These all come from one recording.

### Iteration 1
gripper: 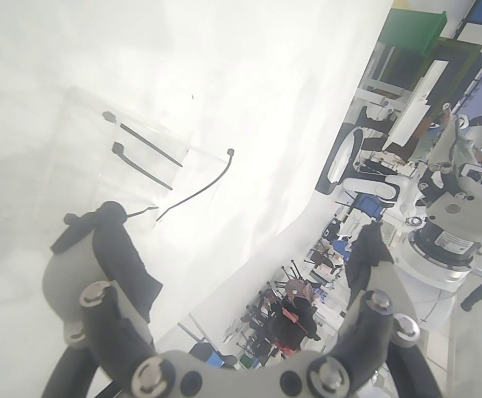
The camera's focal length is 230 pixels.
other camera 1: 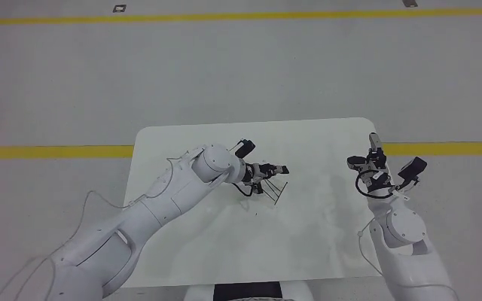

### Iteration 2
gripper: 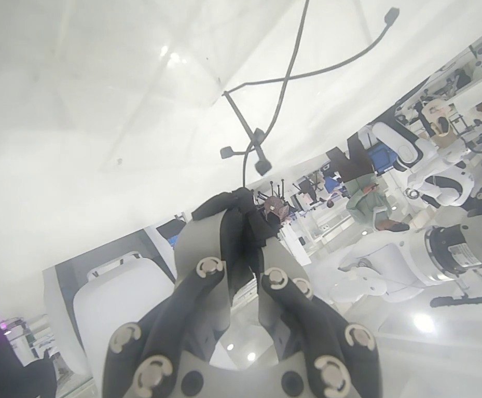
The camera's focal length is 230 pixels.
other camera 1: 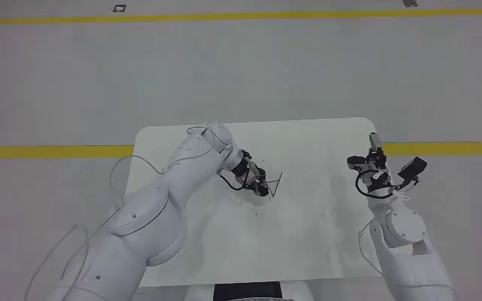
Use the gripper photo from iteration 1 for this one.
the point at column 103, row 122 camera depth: 15 centimeters
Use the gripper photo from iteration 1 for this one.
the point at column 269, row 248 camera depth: 303 centimeters
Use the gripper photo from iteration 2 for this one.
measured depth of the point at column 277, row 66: 17 centimeters
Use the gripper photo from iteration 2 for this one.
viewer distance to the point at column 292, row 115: 26 centimeters
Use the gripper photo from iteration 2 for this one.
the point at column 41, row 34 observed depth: 8 centimeters
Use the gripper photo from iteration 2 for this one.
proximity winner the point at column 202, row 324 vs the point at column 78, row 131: the point at column 202, row 324
